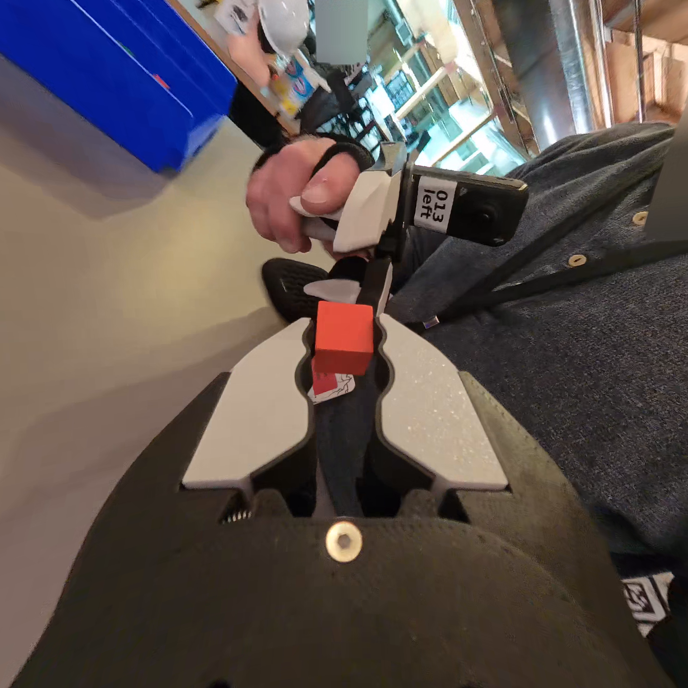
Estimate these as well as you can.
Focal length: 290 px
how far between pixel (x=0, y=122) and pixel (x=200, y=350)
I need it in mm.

272 mm or so.

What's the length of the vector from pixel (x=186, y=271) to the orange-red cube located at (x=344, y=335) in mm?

About 308 mm, straight-line.

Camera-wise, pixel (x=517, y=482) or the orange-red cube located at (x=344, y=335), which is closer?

Pixel (x=517, y=482) is nearer the lens.

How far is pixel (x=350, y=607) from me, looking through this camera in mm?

Maybe 42 mm.

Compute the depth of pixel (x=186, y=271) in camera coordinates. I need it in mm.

The depth is 351 mm.

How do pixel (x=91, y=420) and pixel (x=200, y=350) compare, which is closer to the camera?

Pixel (x=91, y=420).

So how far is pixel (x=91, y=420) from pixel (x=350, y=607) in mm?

Best guess: 267 mm.

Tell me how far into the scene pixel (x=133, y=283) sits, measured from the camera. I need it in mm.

Its depth is about 295 mm.

